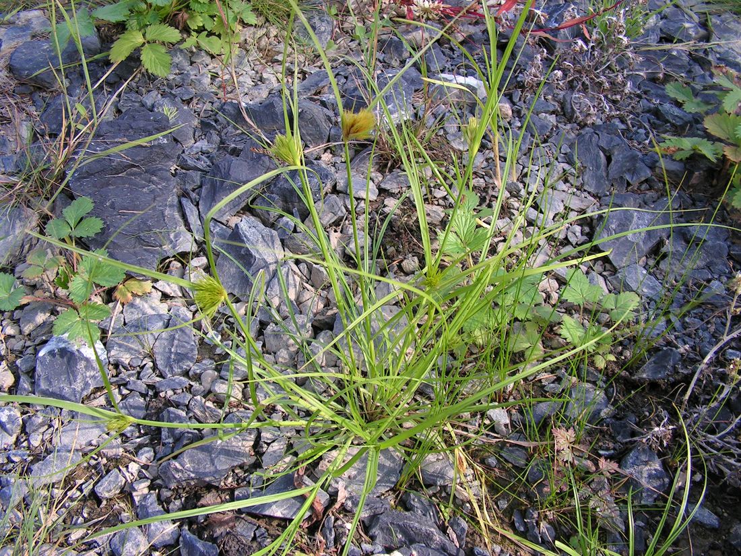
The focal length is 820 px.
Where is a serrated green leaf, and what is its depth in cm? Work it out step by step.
Location: (75, 327)
Opposite edges: (54, 320), (99, 335)
Apparent span = √((99 − 54)² + (335 − 320)²) = 47 px
Physical span ≈ 2.8 cm
Depth = focal length × physical span / apparent span = 820 × 2.8 / 47 = 48.9 cm
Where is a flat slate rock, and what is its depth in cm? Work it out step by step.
Location: (135, 191)
Opposite edges: (124, 112), (147, 267)
Apparent span = √((147 − 124)² + (267 − 112)²) = 157 px
Physical span ≈ 10.6 cm
Depth = focal length × physical span / apparent span = 820 × 10.6 / 157 = 55.4 cm
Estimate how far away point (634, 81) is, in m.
0.669
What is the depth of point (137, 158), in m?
0.576
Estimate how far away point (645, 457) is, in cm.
47.7
